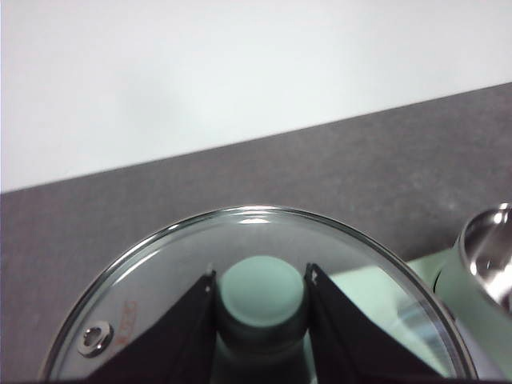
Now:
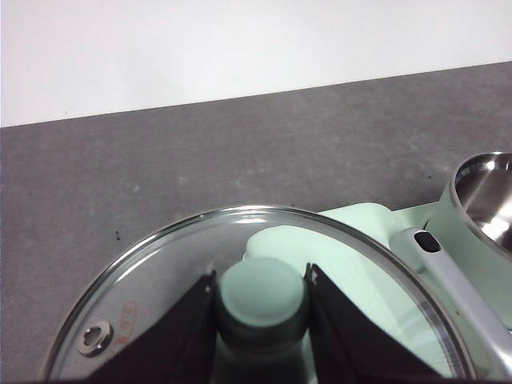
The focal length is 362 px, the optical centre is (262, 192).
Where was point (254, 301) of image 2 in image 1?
moved
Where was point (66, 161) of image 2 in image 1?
[68, 225]
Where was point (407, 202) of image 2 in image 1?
[414, 245]
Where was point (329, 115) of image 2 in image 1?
[328, 155]
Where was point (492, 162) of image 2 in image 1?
[499, 214]
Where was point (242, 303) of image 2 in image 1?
moved
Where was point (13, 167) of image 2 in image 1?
[15, 235]
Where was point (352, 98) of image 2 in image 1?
[350, 135]
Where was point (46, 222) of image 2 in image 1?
[51, 295]
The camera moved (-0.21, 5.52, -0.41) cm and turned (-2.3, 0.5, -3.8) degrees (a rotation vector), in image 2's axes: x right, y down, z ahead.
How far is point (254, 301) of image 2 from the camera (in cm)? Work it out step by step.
In image 1: it moved, so can't triangulate
Depth by eye ≈ 10.5 cm
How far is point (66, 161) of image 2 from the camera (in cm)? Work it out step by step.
In image 1: (68, 225)
Lens distortion: small
With the camera's turn undone = (68, 225) rotated by (2.3, -0.5, 3.8) degrees = (63, 197)
Parallax in y = 197 − 161 = 36 px
Pixels from centre = 197 − 192 = 5 px
Depth = (focal length × move down − pixels from centre × move ahead) / parallax = (362 × 5.52 − 5 × (-0.41)) / 36 = (1998.24 − (-2.05)) / 36 = 2000.29 / 36 = 55.6 cm
